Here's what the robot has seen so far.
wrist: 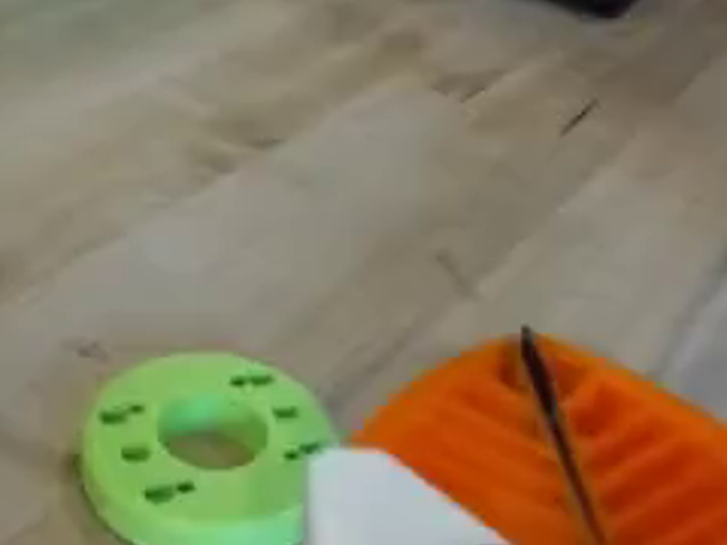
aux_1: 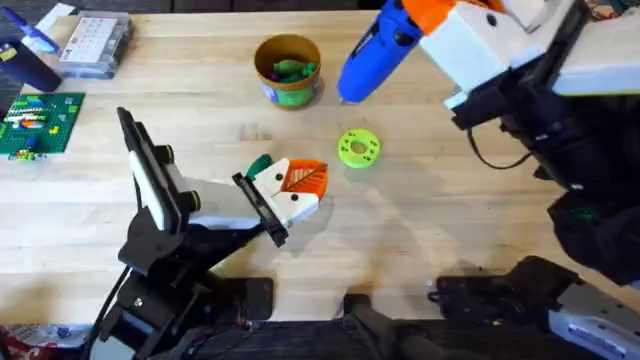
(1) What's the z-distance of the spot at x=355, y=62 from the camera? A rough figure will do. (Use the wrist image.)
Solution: around 27 inches
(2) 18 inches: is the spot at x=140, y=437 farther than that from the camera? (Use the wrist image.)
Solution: no
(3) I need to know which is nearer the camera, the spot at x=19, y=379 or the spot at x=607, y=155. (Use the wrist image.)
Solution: the spot at x=19, y=379
